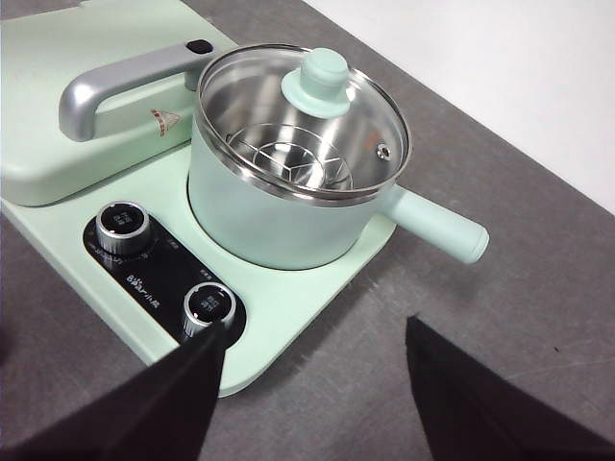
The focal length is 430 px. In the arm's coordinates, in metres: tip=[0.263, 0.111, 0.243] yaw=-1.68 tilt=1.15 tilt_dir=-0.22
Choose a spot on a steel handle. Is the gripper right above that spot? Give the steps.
Steel handle: pixel (103, 82)
Going straight down, the gripper lands: below the picture
Gap right in the picture ≈ -0.132 m
Gap up in the picture ≈ 0.211 m
Picture right, in the arm's axes = (cos(yaw), sin(yaw)) = (cos(-1.68), sin(-1.68)) = (-0.109, -0.994)
Picture up, in the arm's axes = (-sin(yaw), cos(yaw)) = (0.994, -0.109)
Move = gap right × picture right + gap up × picture up = -0.132 × (-0.109, -0.994) + 0.211 × (0.994, -0.109) = (0.224, 0.108) m
Target = tip + move = (0.263, 0.111) + (0.224, 0.108) = (0.487, 0.219) m
Length of the move = √(0.224² + 0.108²) = 0.249 m
Lined up (within 0.02 m)? 0.249 ≥ 0.02, so no
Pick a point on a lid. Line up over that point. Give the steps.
Lid: pixel (298, 98)
Going straight down, the gripper lands: below the picture
Gap right in the picture ≈ -0.003 m
Gap up in the picture ≈ 0.197 m
Picture right, in the arm's axes = (cos(yaw), sin(yaw)) = (cos(-1.68), sin(-1.68)) = (-0.109, -0.994)
Picture up, in the arm's axes = (-sin(yaw), cos(yaw)) = (0.994, -0.109)
Move = gap right × picture right + gap up × picture up = -0.003 × (-0.109, -0.994) + 0.197 × (0.994, -0.109) = (0.196, -0.018) m
Target = tip + move = (0.263, 0.111) + (0.196, -0.018) = (0.459, 0.093) m
Length of the move = √(0.196² + (-0.018)²) = 0.197 m
Lined up before moving (within 0.02 m)? 0.197 ≥ 0.02, so no
